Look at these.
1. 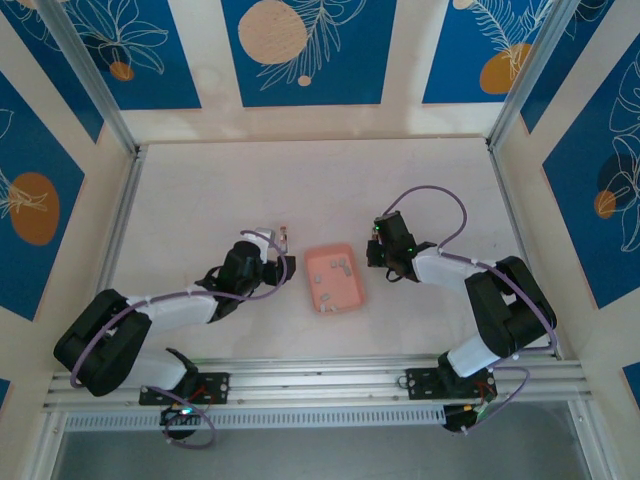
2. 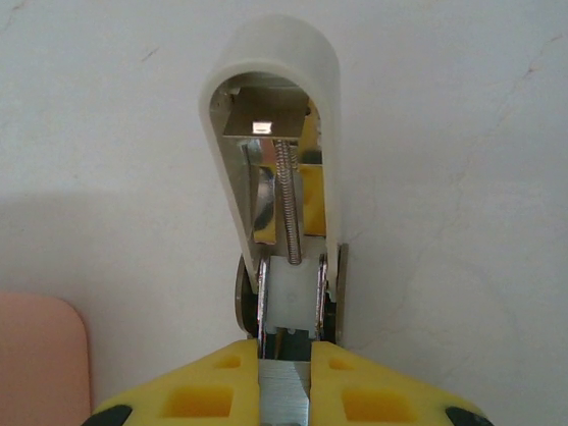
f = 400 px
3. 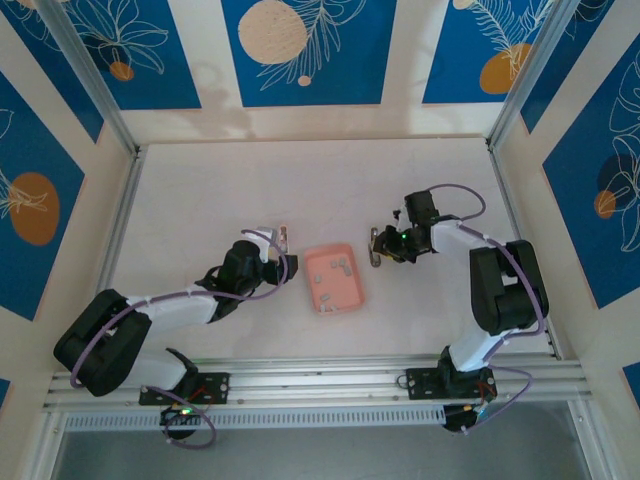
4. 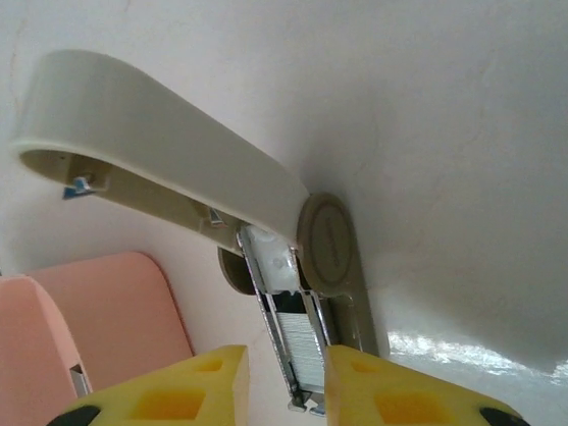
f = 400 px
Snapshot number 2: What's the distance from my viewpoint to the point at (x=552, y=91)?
11.7 cm.
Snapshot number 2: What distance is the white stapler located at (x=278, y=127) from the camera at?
6.8 cm.
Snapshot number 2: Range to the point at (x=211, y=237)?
12.8 cm.
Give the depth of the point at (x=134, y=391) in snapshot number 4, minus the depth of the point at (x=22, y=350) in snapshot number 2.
-3.1 cm.
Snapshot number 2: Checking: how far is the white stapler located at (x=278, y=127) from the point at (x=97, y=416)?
5.4 cm.
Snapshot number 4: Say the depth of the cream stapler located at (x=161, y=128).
5.8 cm.
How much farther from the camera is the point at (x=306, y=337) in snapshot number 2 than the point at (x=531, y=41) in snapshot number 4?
2.1 cm.
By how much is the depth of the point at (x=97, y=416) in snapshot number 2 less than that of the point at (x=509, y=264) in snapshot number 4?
2.9 cm.
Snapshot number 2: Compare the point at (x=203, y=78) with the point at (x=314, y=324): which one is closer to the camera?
The point at (x=314, y=324).
